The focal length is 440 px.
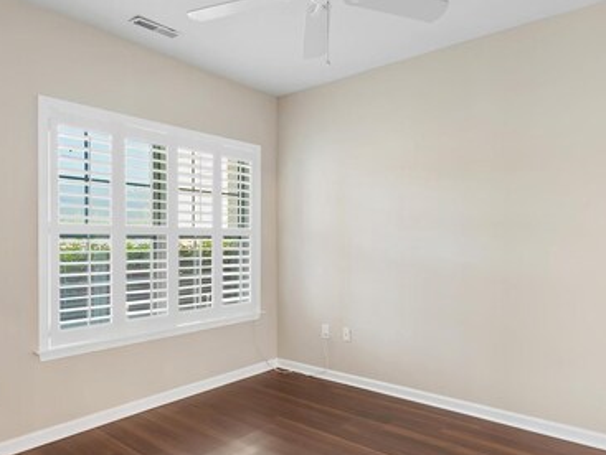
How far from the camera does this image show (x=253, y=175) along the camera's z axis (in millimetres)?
4235

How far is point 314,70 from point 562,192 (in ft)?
7.00

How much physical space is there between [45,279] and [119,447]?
1.14 meters

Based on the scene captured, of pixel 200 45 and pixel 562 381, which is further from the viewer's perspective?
pixel 200 45

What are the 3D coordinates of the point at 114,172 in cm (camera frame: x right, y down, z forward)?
(-132, -38, 314)

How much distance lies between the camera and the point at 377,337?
3.66m

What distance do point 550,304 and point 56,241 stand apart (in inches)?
125

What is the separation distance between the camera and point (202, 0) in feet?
8.90

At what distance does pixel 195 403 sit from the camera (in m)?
3.38

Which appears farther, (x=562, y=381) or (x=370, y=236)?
(x=370, y=236)

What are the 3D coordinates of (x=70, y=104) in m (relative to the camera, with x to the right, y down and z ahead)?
(-1.51, -0.79, 2.93)

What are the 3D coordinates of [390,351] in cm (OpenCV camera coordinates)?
(72, 103, 357)

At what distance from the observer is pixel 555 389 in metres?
2.77

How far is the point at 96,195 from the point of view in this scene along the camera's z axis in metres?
3.02

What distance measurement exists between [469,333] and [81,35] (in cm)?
335

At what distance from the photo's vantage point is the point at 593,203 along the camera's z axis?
2.70m

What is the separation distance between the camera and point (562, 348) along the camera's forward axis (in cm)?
276

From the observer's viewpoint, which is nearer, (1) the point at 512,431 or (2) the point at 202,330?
(1) the point at 512,431

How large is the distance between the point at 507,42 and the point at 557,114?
24.6 inches

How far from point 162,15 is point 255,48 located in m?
0.71

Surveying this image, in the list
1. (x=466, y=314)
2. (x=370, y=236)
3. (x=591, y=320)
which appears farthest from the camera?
(x=370, y=236)

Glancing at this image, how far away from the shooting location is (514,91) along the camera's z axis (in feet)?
9.95

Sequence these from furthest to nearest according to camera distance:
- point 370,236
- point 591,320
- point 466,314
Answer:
point 370,236
point 466,314
point 591,320
